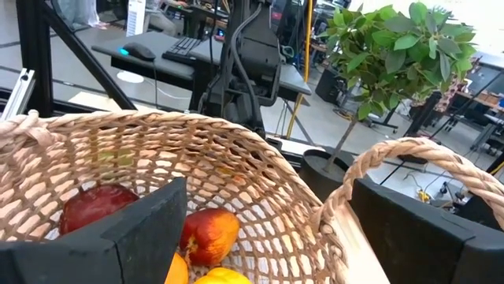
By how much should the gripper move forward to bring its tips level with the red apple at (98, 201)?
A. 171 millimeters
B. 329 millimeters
A
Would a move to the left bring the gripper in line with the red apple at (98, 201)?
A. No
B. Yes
B
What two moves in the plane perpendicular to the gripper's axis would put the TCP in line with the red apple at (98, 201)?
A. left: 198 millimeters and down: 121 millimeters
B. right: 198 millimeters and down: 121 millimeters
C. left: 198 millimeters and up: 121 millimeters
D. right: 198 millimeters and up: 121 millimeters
A
